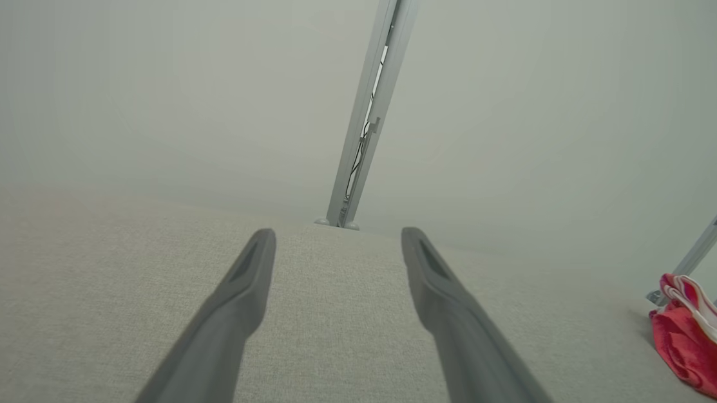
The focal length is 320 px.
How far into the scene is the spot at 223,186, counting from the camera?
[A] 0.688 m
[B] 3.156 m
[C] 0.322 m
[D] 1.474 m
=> A
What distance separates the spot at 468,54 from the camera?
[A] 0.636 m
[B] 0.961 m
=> A
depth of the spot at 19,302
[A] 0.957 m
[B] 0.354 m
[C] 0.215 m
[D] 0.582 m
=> C
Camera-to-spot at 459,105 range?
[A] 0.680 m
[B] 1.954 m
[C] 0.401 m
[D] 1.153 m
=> A
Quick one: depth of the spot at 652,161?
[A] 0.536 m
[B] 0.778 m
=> B
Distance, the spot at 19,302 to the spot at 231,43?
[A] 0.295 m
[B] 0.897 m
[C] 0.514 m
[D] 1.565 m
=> C
